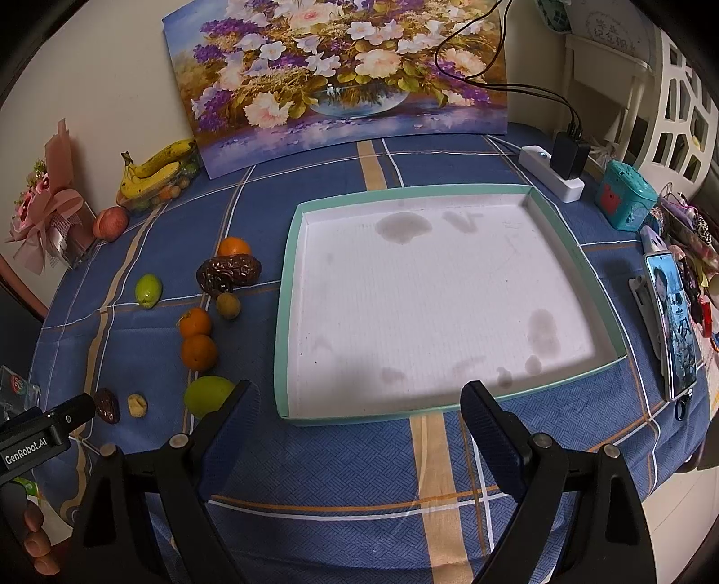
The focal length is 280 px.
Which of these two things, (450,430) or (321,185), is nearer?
(450,430)

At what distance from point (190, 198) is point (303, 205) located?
289mm

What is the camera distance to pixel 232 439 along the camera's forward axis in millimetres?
76

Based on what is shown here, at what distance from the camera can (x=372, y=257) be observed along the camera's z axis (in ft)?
0.87

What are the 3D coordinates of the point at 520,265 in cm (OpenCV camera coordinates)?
(16.0, -4.2, 23.6)

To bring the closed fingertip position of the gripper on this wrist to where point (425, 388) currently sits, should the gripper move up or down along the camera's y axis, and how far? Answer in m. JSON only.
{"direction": "down", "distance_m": 0.022}

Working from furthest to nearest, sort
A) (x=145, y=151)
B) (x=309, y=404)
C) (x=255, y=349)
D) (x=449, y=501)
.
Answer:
(x=145, y=151) → (x=255, y=349) → (x=309, y=404) → (x=449, y=501)

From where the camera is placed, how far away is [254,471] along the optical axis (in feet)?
0.56

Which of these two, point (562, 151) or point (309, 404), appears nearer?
point (309, 404)

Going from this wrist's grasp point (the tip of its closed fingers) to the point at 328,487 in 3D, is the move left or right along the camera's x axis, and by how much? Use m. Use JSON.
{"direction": "left", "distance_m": 0.022}

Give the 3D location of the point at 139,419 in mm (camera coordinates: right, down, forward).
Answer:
(-227, 115, 201)

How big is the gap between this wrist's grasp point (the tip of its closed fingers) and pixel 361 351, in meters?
0.09

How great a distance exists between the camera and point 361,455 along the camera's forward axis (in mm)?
173

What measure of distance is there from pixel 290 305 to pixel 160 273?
23.5 centimetres

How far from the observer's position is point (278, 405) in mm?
171

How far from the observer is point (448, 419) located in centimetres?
17.9

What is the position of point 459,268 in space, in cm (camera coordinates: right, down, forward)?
(9.5, -3.7, 24.4)

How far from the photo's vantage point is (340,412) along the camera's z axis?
0.19 meters

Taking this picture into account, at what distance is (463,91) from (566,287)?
0.37 meters

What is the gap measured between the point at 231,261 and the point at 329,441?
18.7cm

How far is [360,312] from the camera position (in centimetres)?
23.3

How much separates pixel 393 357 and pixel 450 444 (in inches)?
3.12

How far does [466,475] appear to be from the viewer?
0.15 m

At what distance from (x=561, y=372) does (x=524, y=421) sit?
0.179 feet

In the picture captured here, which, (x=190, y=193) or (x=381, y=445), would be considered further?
(x=190, y=193)

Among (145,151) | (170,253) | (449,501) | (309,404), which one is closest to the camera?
(449,501)

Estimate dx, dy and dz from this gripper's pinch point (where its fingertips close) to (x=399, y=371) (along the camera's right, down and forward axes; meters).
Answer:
(0.030, 0.011, 0.073)
